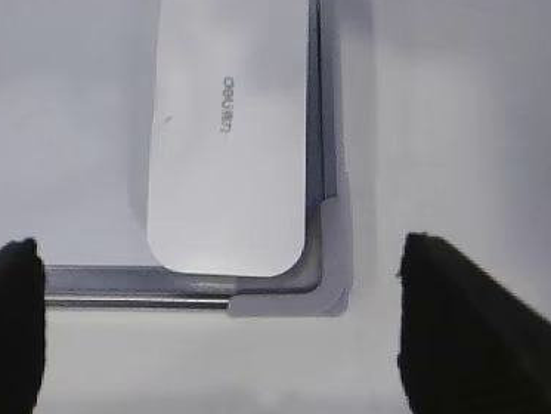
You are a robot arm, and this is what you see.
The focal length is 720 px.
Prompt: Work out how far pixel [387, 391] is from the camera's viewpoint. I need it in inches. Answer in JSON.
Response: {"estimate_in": 12.0}

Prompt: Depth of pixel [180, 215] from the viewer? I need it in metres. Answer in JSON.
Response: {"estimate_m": 0.282}

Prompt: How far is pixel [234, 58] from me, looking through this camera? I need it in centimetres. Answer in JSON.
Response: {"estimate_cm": 29.4}

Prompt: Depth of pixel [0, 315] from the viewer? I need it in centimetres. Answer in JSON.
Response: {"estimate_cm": 9.9}

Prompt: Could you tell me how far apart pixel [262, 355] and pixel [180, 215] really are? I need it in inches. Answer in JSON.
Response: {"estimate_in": 2.7}

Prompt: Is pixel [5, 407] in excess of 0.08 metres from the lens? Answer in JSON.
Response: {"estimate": true}

